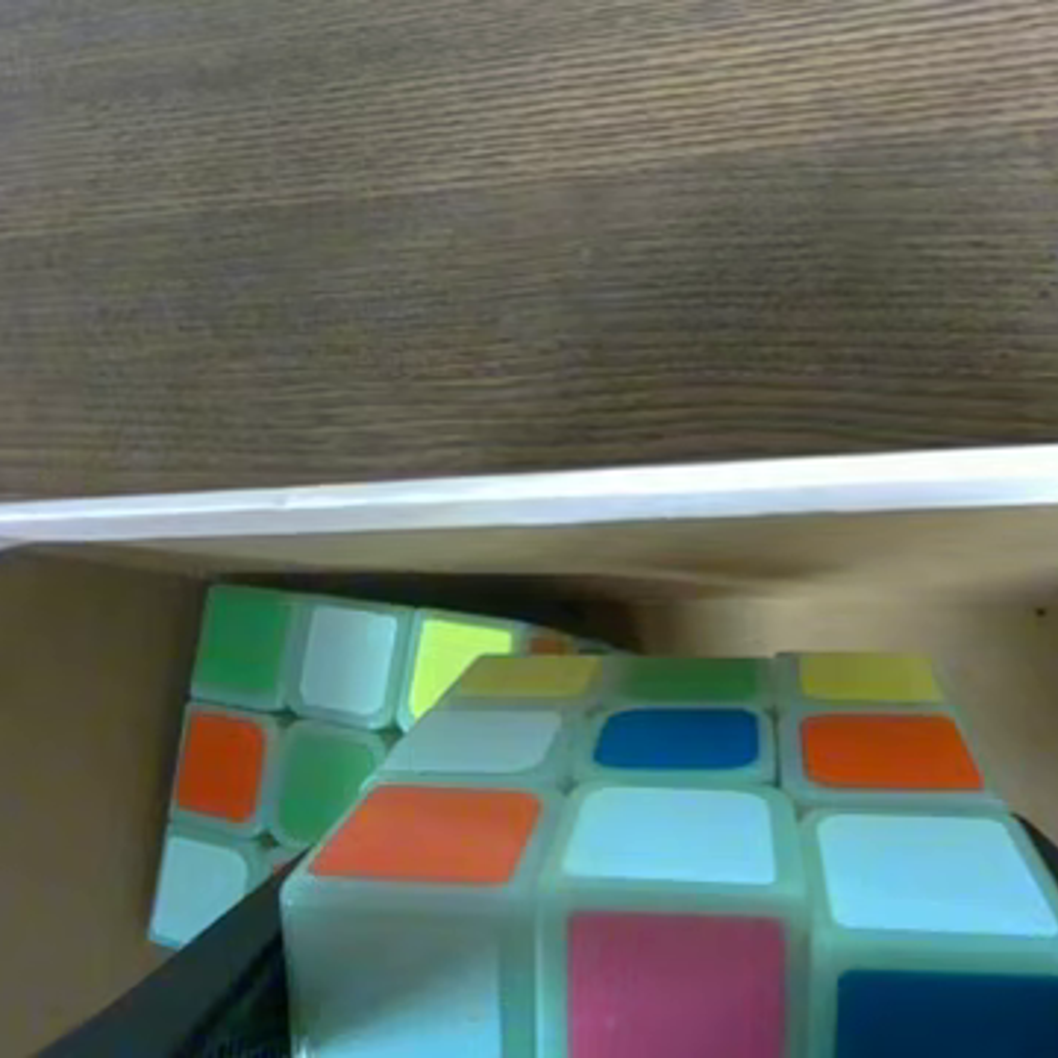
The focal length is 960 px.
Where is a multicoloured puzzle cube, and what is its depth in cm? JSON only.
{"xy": [771, 880], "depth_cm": 6.8}
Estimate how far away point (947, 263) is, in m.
0.187
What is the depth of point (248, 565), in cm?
13.9
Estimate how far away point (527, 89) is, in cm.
22.3
